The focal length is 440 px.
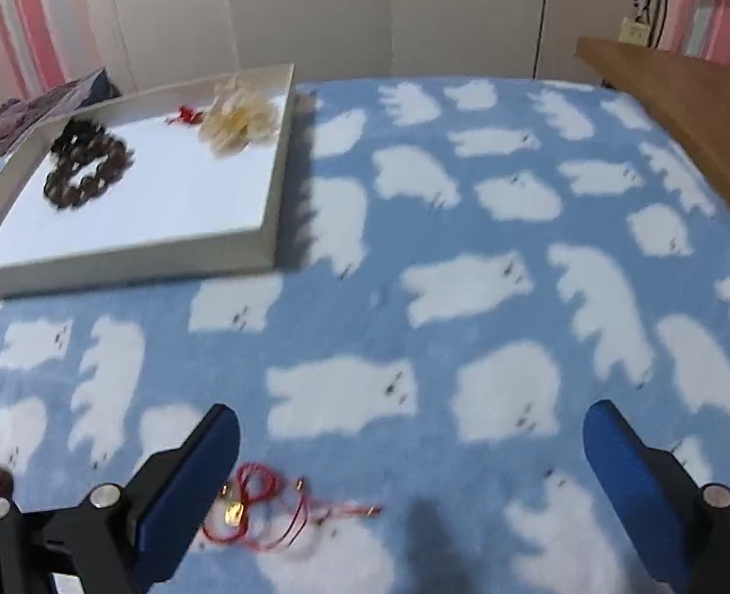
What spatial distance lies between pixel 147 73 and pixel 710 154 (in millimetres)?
1244

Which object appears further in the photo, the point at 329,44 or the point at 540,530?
the point at 329,44

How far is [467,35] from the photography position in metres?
0.97

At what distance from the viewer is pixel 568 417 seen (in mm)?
193

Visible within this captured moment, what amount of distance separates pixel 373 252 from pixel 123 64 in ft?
3.69

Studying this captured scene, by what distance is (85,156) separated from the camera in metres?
0.36

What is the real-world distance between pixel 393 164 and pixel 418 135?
45 millimetres

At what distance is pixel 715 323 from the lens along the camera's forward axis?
21.2 centimetres

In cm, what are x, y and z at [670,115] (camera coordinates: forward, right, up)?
(37.8, 34.5, 20.6)

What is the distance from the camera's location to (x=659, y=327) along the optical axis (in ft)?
0.71

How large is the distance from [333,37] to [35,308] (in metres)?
0.98

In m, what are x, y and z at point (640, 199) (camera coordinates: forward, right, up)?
(0.282, 0.211, 0.075)

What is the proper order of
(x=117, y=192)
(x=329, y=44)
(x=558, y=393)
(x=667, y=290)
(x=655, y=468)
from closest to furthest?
(x=655, y=468)
(x=558, y=393)
(x=667, y=290)
(x=117, y=192)
(x=329, y=44)

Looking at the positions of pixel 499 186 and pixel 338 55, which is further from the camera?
pixel 338 55

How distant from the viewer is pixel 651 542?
0.06 meters

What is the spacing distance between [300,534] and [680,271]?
0.913 ft

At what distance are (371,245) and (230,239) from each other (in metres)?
0.09

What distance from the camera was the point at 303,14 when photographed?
0.91 meters

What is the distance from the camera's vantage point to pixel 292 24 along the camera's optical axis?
3.049 feet

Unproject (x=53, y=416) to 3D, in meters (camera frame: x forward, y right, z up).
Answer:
(0.208, -0.190, -0.073)

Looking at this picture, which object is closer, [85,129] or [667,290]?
[667,290]

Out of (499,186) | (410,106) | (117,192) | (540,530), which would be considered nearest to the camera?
(540,530)

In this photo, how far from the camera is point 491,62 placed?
1.02m
